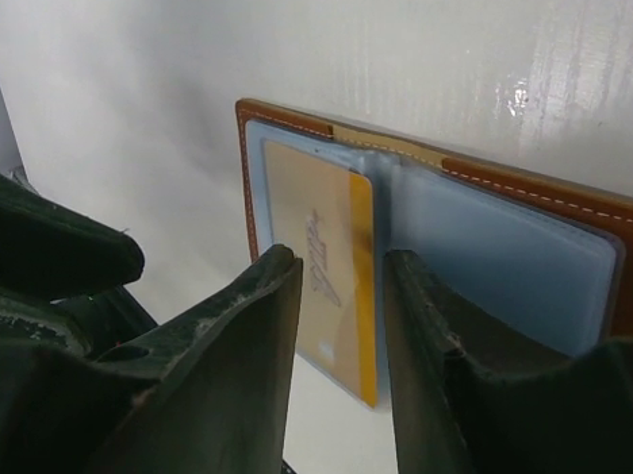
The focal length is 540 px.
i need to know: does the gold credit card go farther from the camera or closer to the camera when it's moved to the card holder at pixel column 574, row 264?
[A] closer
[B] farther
A
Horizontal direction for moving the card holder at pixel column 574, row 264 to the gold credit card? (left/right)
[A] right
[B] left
B
